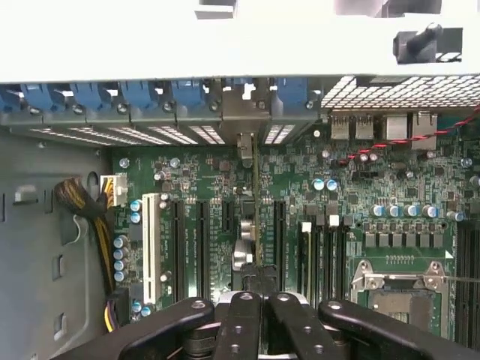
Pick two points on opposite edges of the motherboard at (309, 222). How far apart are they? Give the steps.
Physical size ~ 27.5 cm
Opposite edges: (116, 211), (461, 231)
Size in the image = sqrt((461 - 116)**2 + (231 - 211)**2) = 346 px
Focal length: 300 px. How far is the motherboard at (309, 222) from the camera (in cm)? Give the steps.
Depth = focal length * physical size / size in the image = 300 * 27.5 / 346 = 23.8 cm
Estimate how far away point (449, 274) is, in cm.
23.1
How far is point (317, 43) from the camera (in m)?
0.084
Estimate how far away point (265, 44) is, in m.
0.085
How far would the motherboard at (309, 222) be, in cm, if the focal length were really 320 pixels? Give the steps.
Depth = focal length * physical size / size in the image = 320 * 27.5 / 346 = 25.4 cm
